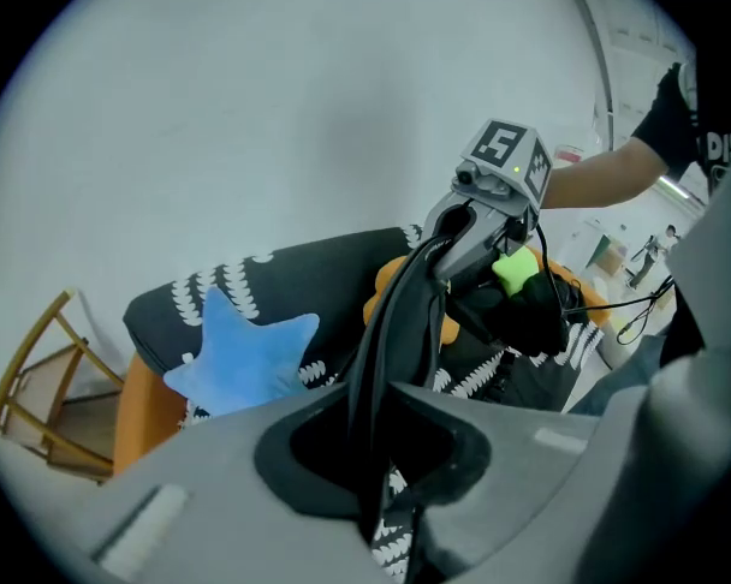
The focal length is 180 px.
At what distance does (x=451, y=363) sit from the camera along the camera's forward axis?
0.472 meters

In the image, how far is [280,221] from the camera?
14.02 inches

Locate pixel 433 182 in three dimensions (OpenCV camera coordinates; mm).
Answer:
(195, -317, 458)

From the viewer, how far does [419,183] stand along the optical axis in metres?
0.443

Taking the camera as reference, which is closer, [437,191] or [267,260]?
[267,260]

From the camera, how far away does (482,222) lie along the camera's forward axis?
166mm

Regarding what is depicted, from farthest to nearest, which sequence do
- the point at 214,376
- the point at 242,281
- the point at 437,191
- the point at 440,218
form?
1. the point at 437,191
2. the point at 242,281
3. the point at 214,376
4. the point at 440,218

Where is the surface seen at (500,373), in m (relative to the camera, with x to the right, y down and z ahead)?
(0.389, 0.233, 0.426)

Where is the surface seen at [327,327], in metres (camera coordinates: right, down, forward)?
(-0.097, 0.091, 0.454)

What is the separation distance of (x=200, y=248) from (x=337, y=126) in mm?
377

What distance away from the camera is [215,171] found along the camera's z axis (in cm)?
23.7

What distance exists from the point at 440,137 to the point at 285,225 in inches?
18.07

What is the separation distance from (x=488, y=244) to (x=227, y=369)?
0.423m

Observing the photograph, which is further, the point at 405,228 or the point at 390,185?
the point at 405,228

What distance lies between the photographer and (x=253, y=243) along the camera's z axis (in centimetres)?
35.4

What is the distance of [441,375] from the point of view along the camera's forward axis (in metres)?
0.445

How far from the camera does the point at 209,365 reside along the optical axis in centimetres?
24.9

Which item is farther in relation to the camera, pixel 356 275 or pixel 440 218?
pixel 356 275

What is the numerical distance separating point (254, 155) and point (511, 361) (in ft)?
2.687

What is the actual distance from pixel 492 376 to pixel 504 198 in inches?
19.13

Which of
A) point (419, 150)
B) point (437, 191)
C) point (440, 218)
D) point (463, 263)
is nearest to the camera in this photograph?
point (463, 263)

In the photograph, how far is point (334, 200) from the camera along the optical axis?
0.381 metres

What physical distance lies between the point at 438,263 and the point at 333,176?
1.007 ft
